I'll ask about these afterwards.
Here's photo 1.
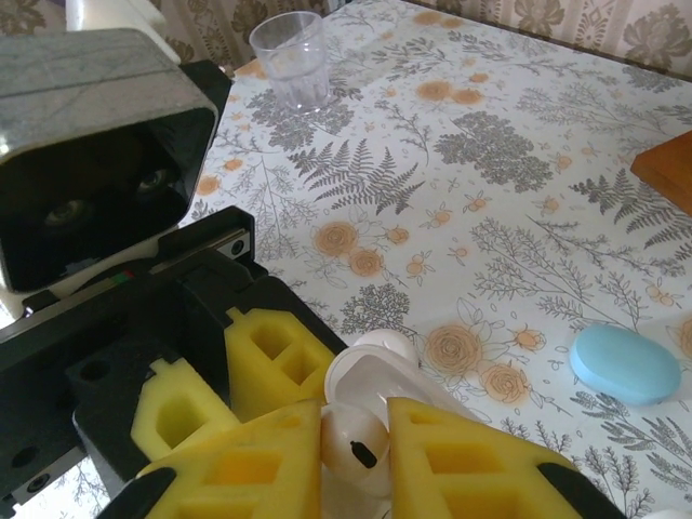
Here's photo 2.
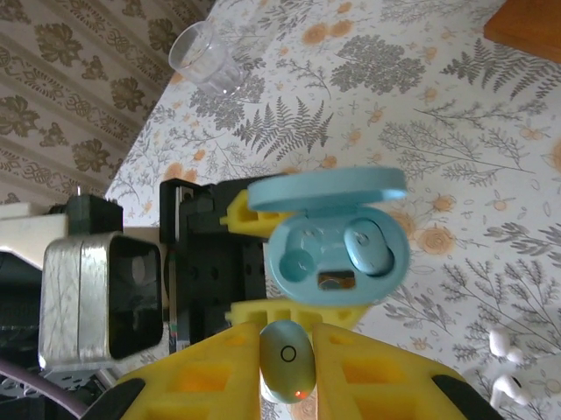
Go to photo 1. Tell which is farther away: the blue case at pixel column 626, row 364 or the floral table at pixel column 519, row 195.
the floral table
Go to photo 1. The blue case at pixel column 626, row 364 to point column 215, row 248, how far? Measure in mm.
255 millimetres
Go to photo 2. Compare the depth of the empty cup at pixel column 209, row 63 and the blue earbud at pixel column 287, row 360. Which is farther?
the empty cup
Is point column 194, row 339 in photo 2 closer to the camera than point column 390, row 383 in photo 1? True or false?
false
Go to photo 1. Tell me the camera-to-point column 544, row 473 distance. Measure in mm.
61 millimetres
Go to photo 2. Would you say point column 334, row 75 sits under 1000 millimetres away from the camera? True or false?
true
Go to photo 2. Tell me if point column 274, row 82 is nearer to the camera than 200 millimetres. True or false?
false
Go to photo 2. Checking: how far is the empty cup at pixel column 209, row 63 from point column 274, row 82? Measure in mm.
100 millimetres
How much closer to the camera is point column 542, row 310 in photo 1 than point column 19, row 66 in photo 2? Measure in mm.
221 millimetres
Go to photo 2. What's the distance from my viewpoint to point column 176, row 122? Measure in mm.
595 millimetres
